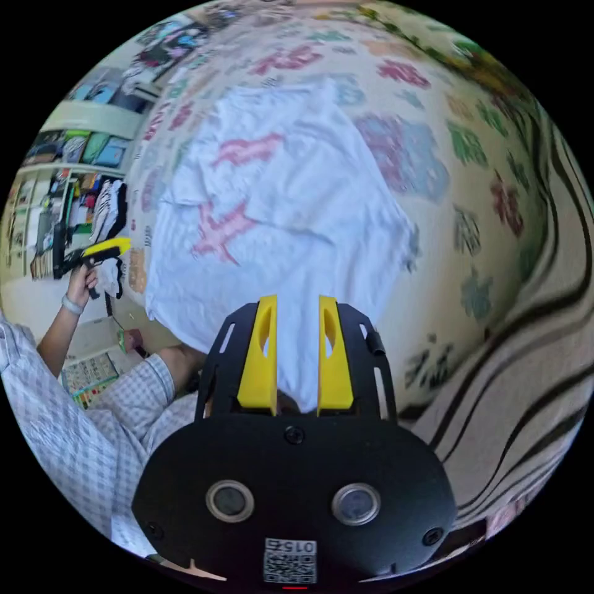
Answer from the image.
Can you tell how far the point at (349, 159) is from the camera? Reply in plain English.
The camera is separated from the point at (349, 159) by 19.1 cm.
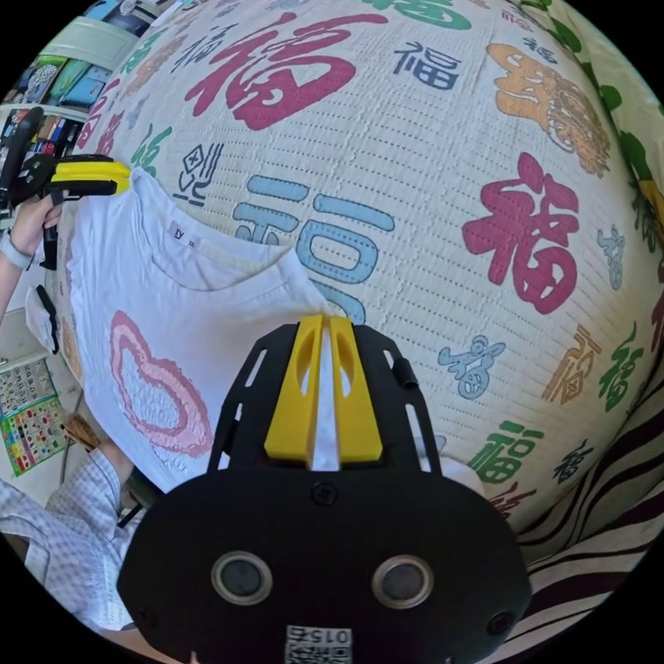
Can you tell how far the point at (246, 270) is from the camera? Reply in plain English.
The camera is separated from the point at (246, 270) by 15.4 cm.
